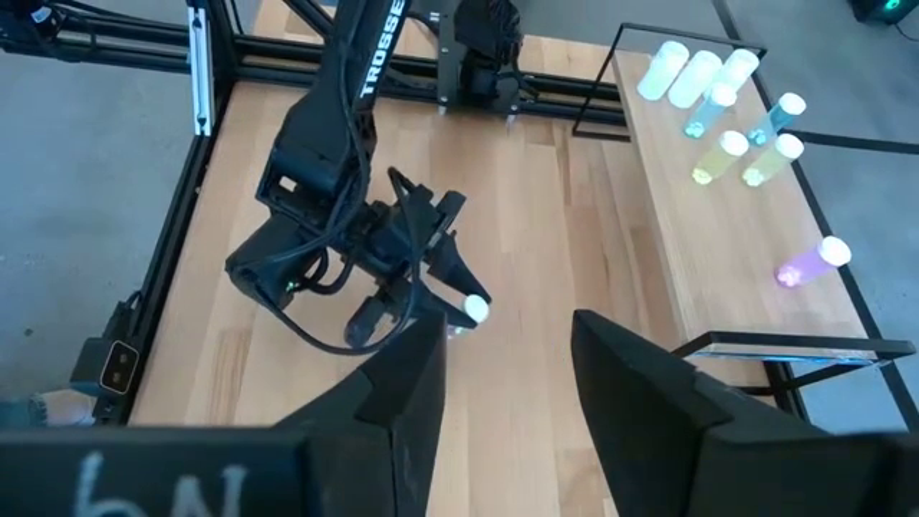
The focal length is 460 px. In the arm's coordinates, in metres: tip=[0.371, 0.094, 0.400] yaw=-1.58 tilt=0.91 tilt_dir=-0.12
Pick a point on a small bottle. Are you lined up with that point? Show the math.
Small bottle: at (827, 257)
Where the gripper would land if it went straight down: (409, 483)
Offset right in the picture ≈ 0.357 m
Offset up in the picture ≈ 0.170 m
Picture right, in the arm's axes = (cos(yaw), sin(yaw)) = (cos(-1.58), sin(-1.58)) = (-0.009, -1.000)
Picture up, in the arm's axes = (-sin(yaw), cos(yaw)) = (1.000, -0.009)
Move = offset right × picture right + offset up × picture up = 0.357 × (-0.009, -1.000) + 0.170 × (1.000, -0.009) = (0.167, -0.359) m
New position = tip + move = (0.371, 0.094) + (0.167, -0.359) = (0.538, -0.265) m
Length of the move = √(0.167² + (-0.359)²) = 0.396 m
Lined up (within 0.02 m)? 0.396 ≥ 0.02, so no
